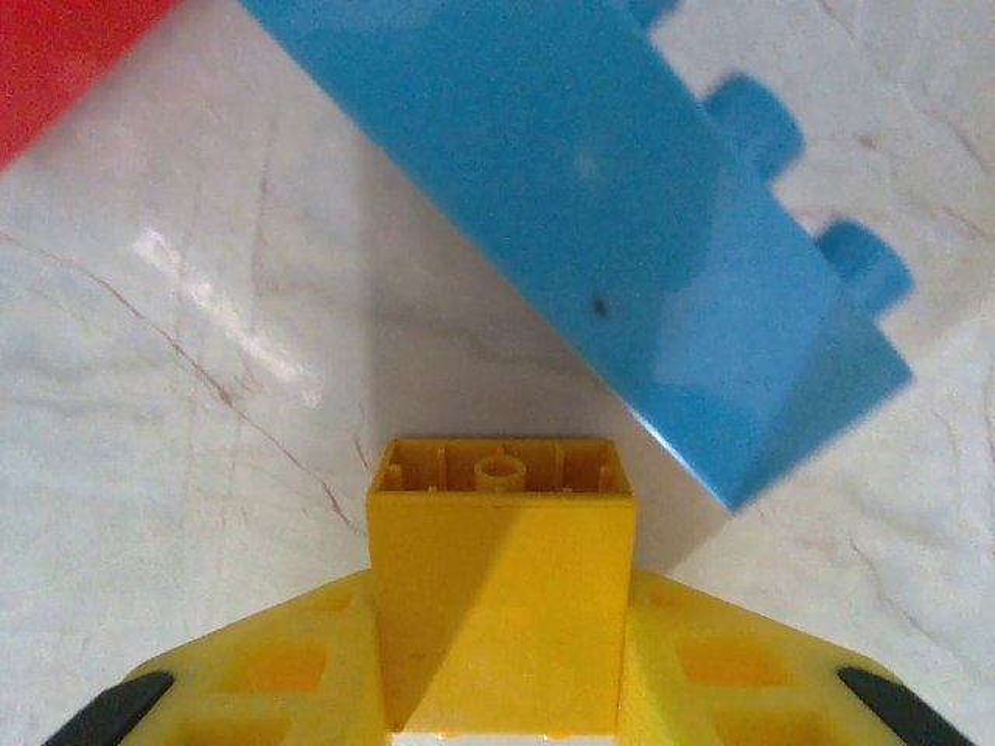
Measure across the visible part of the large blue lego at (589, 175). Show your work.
True size ~ 1.8 cm
Edges: (496, 265), (684, 86)
Size in pixels = sqrt((684 - 496)**2 + (265 - 86)**2) = 260 px
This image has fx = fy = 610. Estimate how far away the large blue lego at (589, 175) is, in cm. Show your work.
Distance from the camera = focal length * true size / size in pixels = 610 * 1.8 / 260 = 4.2 cm
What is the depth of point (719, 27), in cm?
6.9
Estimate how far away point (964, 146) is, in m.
0.072
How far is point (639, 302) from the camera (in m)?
0.048
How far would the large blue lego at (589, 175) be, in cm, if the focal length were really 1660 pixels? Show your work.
Distance from the camera = focal length * true size / size in pixels = 1660 * 1.8 / 260 = 11.5 cm
